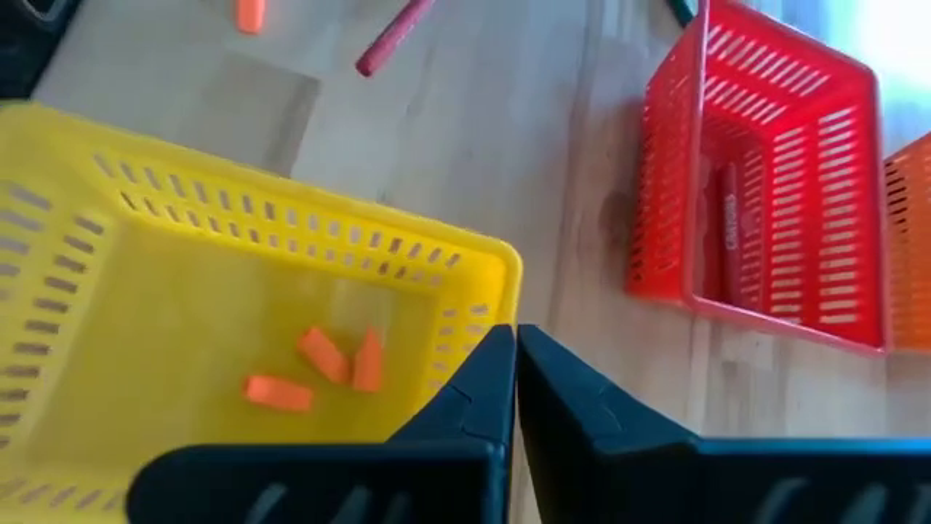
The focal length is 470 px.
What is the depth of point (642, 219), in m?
0.23
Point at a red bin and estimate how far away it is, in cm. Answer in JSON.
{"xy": [758, 245], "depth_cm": 26.5}
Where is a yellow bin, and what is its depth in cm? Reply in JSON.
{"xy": [179, 256], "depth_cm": 17.6}
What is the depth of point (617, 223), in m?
0.24
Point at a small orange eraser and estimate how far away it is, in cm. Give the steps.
Position in the image: (272, 392)
Edges: (246, 385), (310, 401)
Size in the image = √((310 - 246)² + (401 - 385)²) = 66 px
True size ≈ 2.3 cm
Distance from the camera = focal length × true size / size in the image = 470 × 2.3 / 66 = 16.4 cm
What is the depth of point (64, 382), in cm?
15.8
